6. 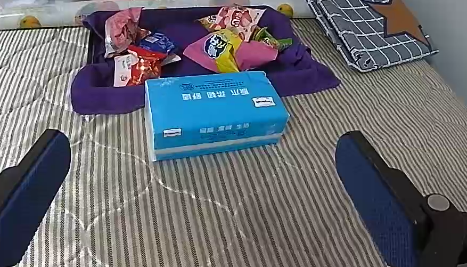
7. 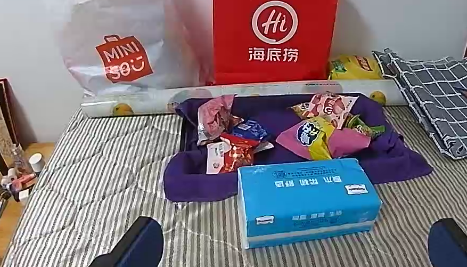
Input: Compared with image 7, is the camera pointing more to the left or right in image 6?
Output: right
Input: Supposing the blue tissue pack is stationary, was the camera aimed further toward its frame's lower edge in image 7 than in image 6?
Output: no
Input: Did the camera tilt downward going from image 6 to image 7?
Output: no
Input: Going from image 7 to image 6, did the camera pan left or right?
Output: right
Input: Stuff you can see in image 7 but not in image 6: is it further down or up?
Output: up
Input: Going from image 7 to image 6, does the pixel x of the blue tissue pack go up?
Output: no
